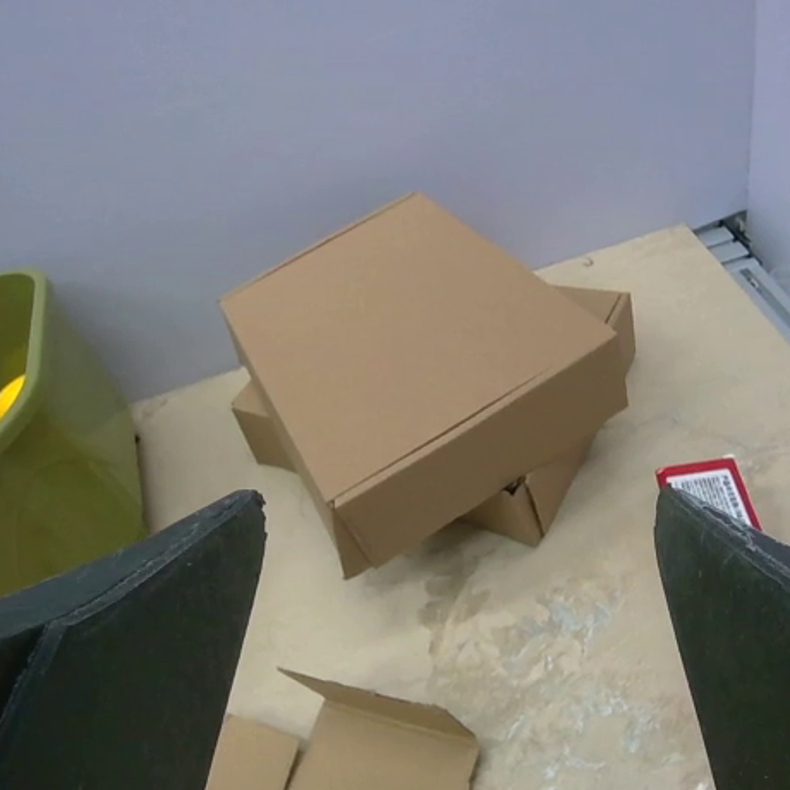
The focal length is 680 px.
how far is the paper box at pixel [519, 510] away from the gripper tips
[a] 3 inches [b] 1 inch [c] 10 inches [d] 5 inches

c

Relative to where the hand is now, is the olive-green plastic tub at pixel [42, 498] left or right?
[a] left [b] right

a

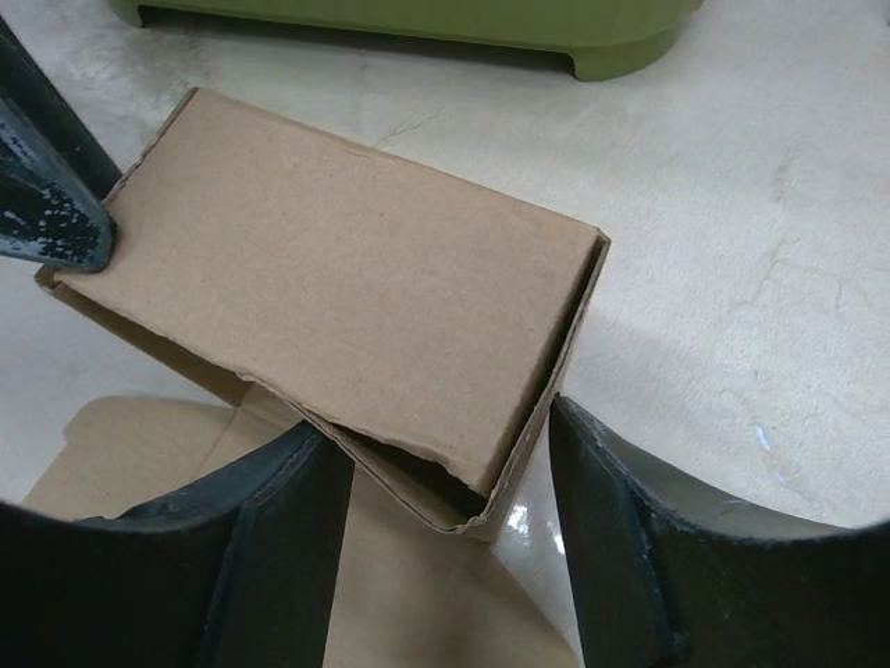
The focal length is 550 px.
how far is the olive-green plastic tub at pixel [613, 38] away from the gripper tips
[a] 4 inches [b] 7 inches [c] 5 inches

b

